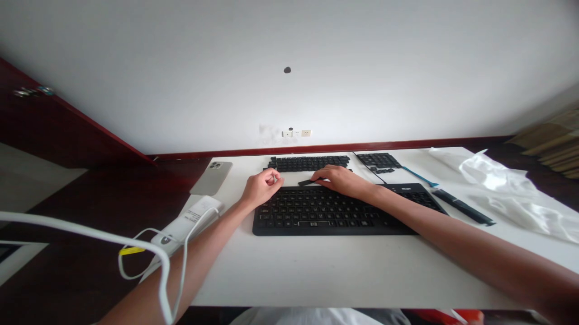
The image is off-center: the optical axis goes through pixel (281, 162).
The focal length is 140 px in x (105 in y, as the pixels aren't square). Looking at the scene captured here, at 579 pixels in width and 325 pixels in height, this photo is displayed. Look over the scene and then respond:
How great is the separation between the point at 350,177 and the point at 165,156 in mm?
2121

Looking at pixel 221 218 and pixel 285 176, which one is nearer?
pixel 221 218

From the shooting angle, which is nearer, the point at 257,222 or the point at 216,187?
the point at 257,222

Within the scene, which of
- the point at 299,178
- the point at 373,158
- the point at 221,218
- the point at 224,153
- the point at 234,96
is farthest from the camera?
the point at 224,153

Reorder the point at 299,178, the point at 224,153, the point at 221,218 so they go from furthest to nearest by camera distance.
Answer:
the point at 224,153, the point at 299,178, the point at 221,218

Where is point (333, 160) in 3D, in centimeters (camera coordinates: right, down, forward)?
(17.2, -0.7, 46.6)

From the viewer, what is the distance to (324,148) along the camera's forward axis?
153.0cm

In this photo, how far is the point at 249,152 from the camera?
146.3cm

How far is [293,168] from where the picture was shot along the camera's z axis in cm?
45.1

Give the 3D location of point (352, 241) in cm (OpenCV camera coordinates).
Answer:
(14.3, 21.2, 28.2)

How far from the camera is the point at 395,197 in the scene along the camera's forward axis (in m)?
0.271

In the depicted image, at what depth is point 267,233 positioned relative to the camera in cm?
30.1

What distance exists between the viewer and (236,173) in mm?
455

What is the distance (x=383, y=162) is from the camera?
0.446m

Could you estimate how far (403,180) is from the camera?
1.272 feet

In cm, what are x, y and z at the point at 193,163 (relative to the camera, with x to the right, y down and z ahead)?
(-106.8, 2.3, 168.1)

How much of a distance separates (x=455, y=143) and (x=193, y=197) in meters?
2.209

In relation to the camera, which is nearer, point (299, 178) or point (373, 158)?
point (299, 178)

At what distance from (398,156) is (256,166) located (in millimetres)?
475

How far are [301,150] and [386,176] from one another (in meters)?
1.172

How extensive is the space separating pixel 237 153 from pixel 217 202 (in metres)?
1.262

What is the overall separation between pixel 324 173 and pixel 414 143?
1626 mm

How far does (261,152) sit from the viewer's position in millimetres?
1440
